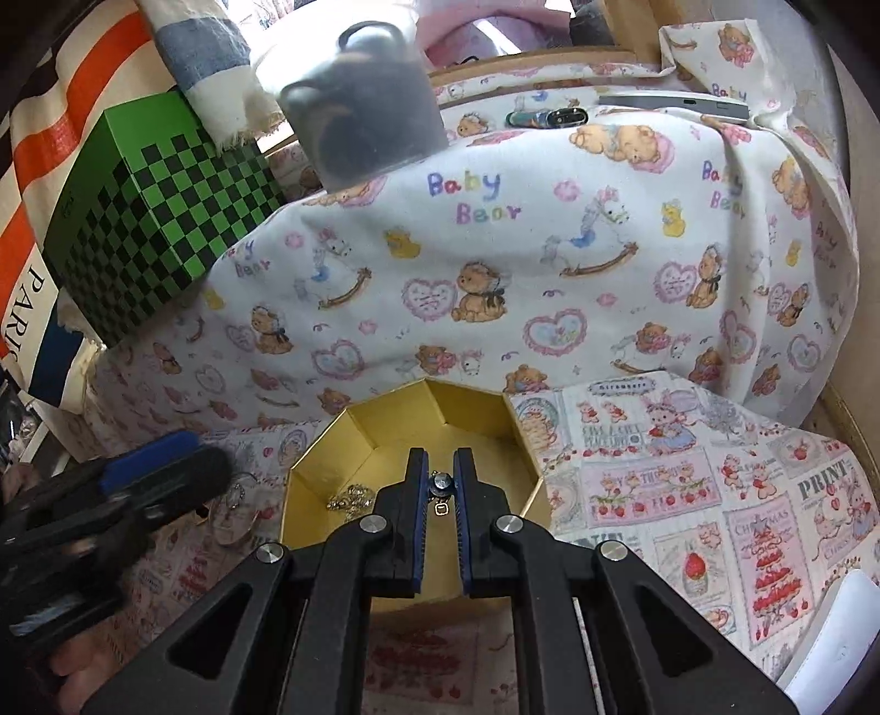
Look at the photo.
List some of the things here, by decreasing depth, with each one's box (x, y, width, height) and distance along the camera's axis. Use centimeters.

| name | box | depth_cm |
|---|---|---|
| gold octagonal box | [281, 378, 269, 251] | 20.4 |
| silver jewelry | [326, 483, 49, 38] | 17.8 |
| teddy bear print cloth | [86, 21, 772, 423] | 12.8 |

